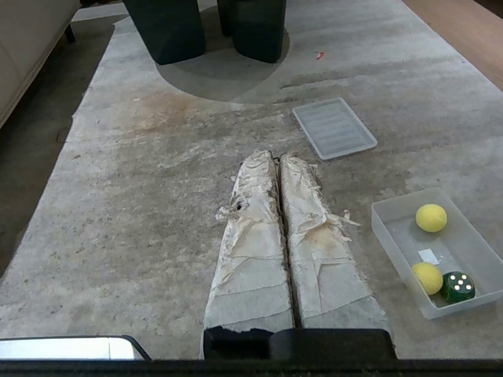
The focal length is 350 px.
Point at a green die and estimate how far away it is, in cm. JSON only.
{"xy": [456, 291], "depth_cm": 66.9}
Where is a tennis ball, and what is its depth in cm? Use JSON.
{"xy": [430, 217], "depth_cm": 78.7}
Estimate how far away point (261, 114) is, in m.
1.210
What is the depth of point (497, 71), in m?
1.243
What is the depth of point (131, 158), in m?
1.130
